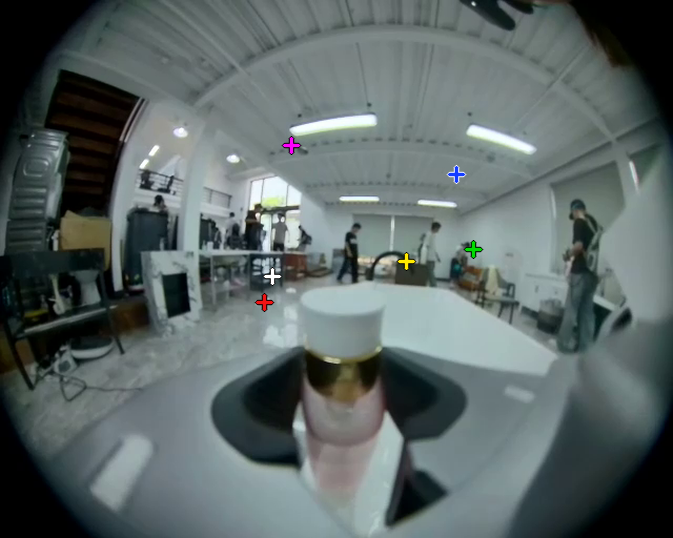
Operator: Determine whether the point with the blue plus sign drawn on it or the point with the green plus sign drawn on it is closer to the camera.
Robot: Pretty sure it's the point with the blue plus sign drawn on it.
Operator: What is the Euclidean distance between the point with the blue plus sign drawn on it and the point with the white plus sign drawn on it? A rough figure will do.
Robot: Estimated: 490 cm.
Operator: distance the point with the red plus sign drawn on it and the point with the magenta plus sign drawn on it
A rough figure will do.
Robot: My estimate is 289 cm.
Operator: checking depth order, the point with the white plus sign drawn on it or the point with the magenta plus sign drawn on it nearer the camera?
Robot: Closer: the point with the magenta plus sign drawn on it
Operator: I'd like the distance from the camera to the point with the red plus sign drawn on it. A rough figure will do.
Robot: 230 cm from the camera.
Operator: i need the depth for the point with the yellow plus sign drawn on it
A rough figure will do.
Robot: 64 cm from the camera.
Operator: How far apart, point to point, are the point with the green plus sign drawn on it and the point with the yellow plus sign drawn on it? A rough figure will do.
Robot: About 548 cm, straight-line.
